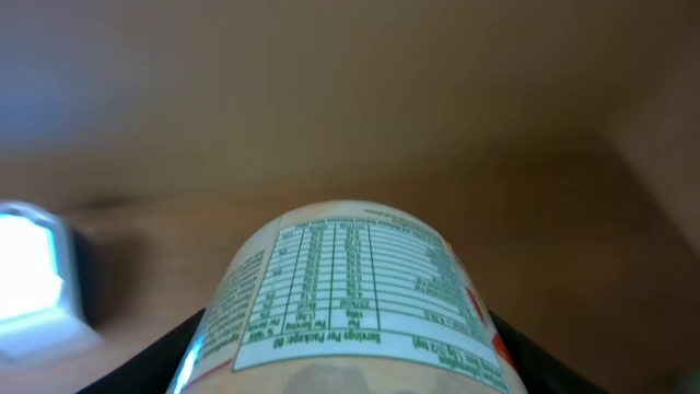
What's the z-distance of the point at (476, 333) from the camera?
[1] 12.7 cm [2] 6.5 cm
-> [2]
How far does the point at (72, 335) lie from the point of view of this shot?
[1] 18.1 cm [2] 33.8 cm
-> [2]
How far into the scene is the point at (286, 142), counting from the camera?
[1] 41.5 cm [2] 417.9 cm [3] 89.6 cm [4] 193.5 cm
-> [1]
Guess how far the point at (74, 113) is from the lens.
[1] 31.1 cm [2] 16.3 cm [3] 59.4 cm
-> [1]
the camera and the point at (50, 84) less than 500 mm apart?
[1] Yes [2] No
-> [1]
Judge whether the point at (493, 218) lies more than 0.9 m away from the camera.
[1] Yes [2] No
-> [2]
